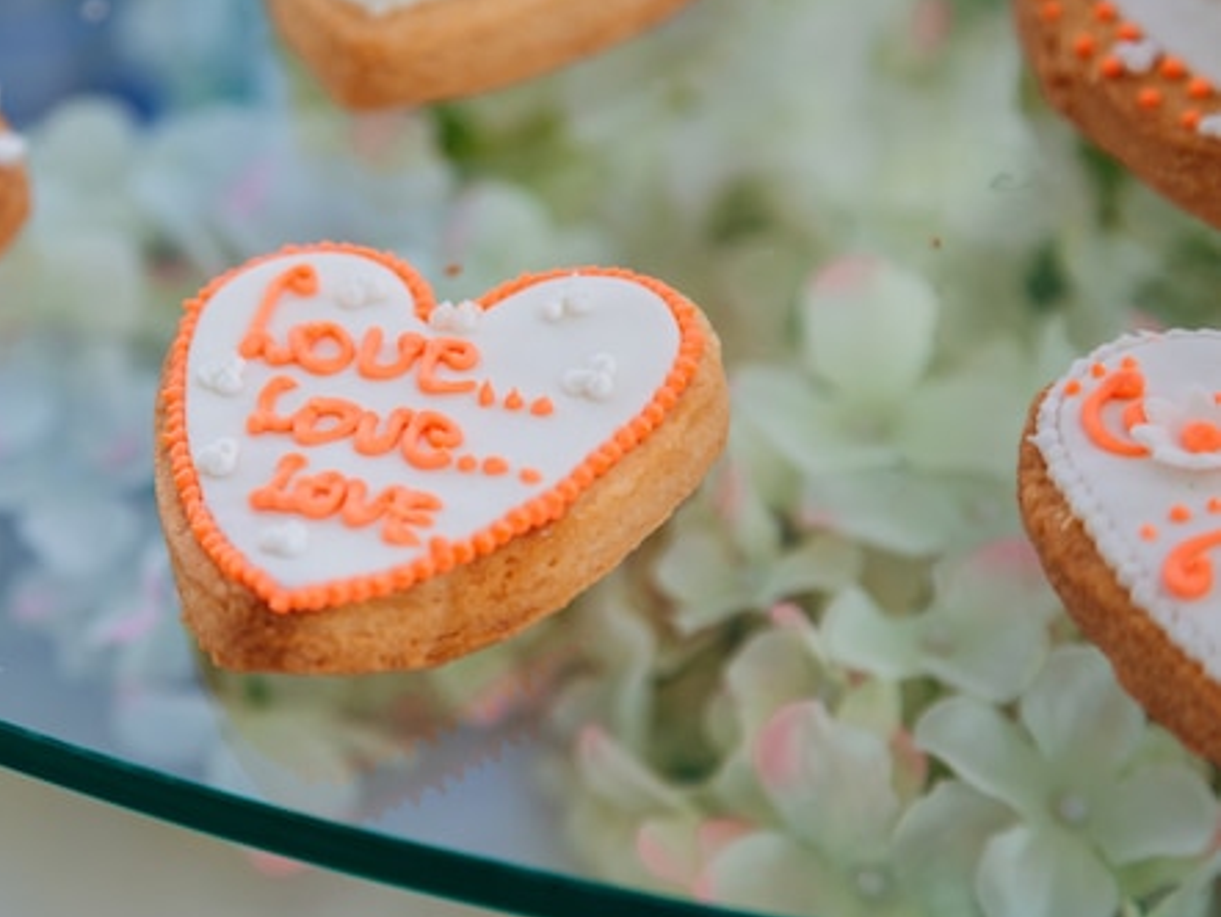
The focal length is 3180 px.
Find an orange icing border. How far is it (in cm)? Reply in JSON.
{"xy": [437, 548], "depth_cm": 35.2}
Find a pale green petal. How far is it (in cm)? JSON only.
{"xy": [893, 509], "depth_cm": 38.3}
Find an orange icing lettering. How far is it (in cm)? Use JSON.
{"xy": [346, 501], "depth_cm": 35.6}
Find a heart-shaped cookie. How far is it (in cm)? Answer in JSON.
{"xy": [418, 451], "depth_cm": 35.9}
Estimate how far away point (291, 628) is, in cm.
35.0
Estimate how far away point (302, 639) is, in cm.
35.1
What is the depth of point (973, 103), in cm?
43.2
